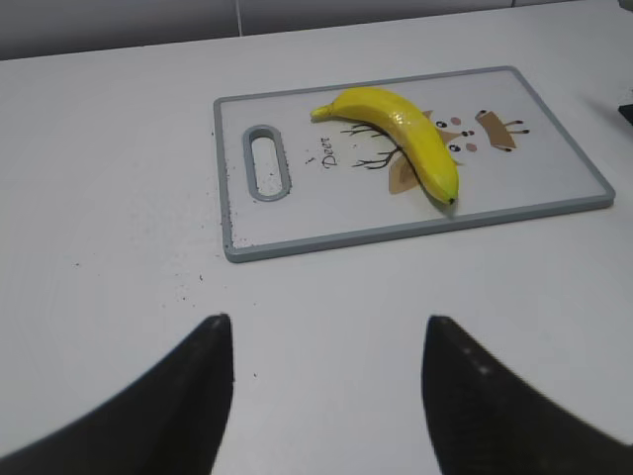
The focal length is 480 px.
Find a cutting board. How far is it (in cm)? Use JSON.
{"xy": [332, 185], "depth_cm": 46.4}
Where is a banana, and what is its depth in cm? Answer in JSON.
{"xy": [381, 108], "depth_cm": 49.0}
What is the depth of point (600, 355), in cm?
35.2
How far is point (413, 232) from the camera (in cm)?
42.4
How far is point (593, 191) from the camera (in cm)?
44.7
